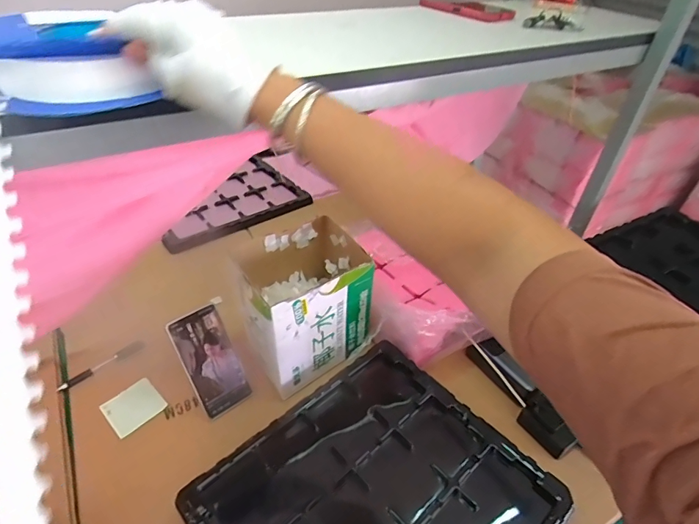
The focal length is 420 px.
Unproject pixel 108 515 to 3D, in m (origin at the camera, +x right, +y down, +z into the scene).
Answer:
(-0.324, 0.340, 0.569)

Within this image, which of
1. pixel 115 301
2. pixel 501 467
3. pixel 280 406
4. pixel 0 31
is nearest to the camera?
pixel 0 31

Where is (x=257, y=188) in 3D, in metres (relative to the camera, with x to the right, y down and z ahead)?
(-0.101, -0.080, 0.465)

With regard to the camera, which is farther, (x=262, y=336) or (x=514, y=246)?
(x=262, y=336)

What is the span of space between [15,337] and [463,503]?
50.9cm

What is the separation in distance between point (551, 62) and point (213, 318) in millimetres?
697

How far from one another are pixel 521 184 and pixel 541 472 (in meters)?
1.702

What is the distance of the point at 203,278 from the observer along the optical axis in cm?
81.2

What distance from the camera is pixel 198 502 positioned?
0.514 metres

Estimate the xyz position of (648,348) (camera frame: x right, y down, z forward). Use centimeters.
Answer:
(15.4, 4.5, 21.8)

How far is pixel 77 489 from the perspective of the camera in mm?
574

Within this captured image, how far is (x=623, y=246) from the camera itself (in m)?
0.779

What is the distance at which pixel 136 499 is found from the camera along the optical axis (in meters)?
0.590

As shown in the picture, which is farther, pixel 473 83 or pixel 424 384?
pixel 473 83

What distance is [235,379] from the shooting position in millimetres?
668

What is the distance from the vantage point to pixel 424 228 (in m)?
0.342

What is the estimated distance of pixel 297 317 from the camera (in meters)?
0.590

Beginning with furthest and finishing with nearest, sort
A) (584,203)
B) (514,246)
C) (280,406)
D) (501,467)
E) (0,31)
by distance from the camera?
(584,203) → (280,406) → (501,467) → (0,31) → (514,246)

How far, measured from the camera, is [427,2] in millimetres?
753

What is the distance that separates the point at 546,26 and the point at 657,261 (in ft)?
1.388

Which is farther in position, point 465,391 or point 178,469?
point 465,391

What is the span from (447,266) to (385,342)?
15.55 inches

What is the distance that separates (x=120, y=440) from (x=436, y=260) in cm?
56.1
